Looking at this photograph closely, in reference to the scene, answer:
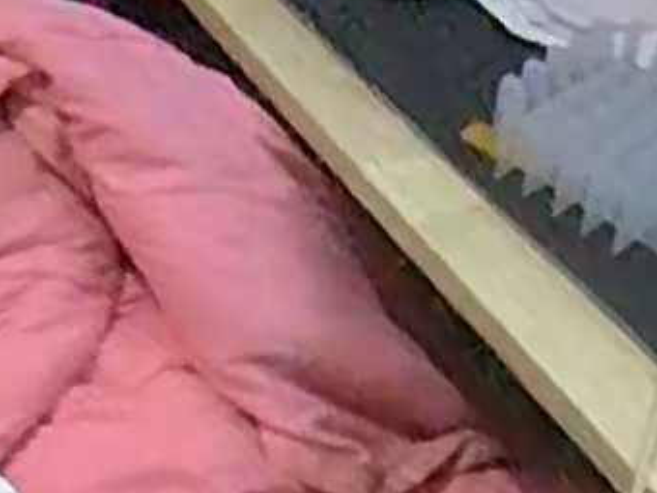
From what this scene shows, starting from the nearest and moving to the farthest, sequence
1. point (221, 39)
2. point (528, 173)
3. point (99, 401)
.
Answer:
point (99, 401) < point (528, 173) < point (221, 39)

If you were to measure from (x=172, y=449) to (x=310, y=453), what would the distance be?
0.077m

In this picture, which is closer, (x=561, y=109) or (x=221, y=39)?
(x=561, y=109)

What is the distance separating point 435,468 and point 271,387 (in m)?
0.134

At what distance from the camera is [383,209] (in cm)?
71.3

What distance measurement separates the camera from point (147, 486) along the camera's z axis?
2.038 feet

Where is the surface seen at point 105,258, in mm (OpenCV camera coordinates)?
(-104, 6, 693)

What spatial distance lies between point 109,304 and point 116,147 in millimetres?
73

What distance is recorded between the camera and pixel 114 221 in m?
0.663

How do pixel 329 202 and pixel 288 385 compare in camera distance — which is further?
pixel 329 202

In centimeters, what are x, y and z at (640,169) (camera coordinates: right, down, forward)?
(14.8, -3.7, 69.8)

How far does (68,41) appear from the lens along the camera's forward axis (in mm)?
671

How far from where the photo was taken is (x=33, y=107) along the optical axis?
662mm

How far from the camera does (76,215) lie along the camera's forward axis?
0.688 m

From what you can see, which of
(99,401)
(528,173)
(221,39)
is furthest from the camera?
(221,39)

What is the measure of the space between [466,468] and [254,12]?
284 mm

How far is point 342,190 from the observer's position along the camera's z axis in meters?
0.768

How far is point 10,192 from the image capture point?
0.661 meters

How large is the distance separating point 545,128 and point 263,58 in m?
0.185

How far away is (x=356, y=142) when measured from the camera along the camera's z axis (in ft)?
2.493

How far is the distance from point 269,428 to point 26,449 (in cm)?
11.6

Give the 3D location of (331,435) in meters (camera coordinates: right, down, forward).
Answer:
(0.001, 0.089, 0.690)

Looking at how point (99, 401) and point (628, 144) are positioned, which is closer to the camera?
point (99, 401)
